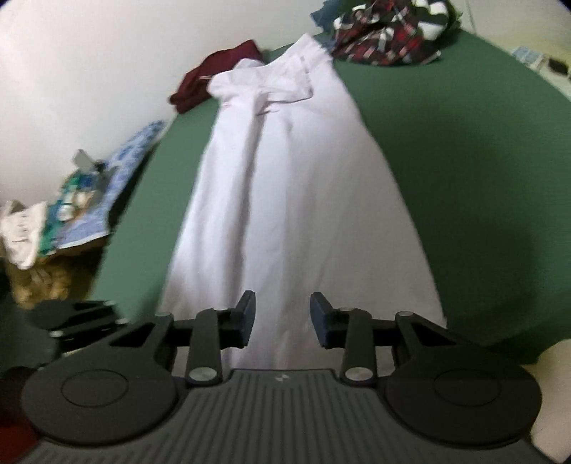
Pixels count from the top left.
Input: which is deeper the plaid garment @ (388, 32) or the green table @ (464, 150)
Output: plaid garment
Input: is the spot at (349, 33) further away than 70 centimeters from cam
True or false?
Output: false
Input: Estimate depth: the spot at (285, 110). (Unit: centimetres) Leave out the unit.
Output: 37.4
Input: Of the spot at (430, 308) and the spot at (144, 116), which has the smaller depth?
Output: spot at (430, 308)
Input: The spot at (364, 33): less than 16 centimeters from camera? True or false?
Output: false
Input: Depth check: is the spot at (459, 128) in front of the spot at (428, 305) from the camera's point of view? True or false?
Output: false
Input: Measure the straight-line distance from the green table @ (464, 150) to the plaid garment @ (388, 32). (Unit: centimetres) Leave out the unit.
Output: 28.5
